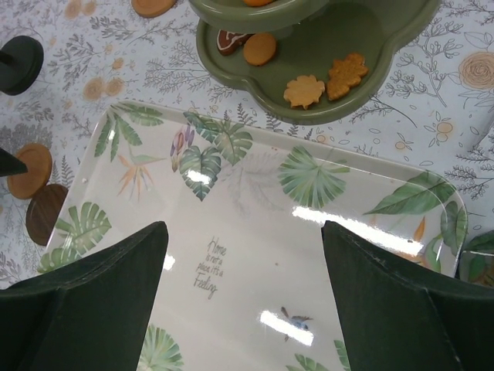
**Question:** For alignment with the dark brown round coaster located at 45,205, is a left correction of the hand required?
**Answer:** yep

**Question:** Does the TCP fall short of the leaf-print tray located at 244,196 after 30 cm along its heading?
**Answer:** nope

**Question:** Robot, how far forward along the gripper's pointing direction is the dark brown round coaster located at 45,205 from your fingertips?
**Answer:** The dark brown round coaster located at 45,205: 18.2 cm.

